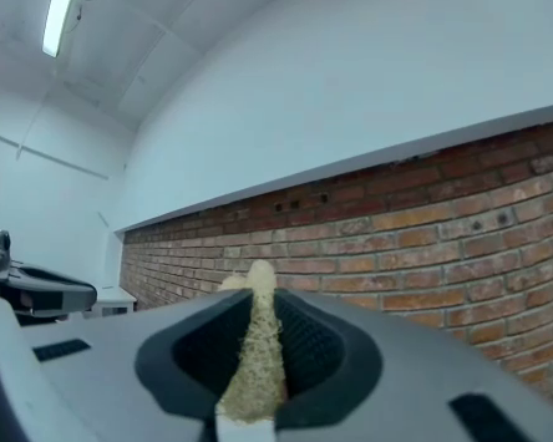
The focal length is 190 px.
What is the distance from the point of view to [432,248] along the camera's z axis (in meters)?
0.444

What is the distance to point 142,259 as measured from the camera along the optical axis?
144.5 cm

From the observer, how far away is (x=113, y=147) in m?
1.920

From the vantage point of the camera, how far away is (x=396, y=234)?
19.93 inches

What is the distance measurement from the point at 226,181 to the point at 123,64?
2216 mm

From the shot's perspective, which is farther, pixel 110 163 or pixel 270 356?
pixel 110 163

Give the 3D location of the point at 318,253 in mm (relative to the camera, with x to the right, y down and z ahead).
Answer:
(140, 110, 631)

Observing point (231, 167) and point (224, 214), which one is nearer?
point (231, 167)

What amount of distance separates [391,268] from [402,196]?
214mm

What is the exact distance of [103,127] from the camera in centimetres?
178.8

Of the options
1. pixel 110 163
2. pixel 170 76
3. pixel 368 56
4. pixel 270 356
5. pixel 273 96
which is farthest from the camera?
pixel 110 163

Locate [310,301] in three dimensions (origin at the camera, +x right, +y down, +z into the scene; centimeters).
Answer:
(1.8, 4.2, 9.5)

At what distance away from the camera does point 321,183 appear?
0.664 m

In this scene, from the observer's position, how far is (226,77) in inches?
37.82

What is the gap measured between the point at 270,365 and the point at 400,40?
860 millimetres

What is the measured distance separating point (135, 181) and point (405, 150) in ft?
7.027

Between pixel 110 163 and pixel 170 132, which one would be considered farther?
pixel 110 163

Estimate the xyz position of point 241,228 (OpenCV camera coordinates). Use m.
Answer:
(-0.161, 0.036, 0.848)

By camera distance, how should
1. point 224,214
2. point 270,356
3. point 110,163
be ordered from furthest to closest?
point 110,163, point 224,214, point 270,356

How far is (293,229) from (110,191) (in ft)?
8.243

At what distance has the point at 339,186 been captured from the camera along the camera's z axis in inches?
24.70

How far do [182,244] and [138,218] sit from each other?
57.6 centimetres

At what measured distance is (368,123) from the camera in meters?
0.456
